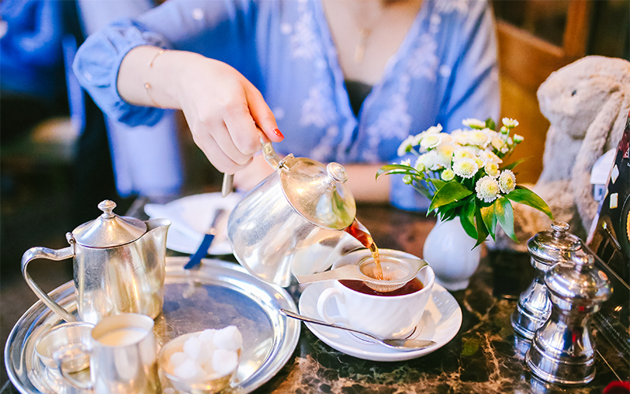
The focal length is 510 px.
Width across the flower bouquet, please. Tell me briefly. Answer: Looks like 167 millimetres.
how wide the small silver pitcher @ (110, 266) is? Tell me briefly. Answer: The small silver pitcher @ (110, 266): about 126 millimetres.
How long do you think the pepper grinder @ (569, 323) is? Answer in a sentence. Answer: My estimate is 111 millimetres.
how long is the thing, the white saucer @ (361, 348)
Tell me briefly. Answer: Roughly 147 millimetres at its longest.
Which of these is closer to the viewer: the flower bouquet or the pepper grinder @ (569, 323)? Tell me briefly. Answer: The pepper grinder, it seems.
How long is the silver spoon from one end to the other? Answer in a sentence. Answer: It's 140 millimetres long.
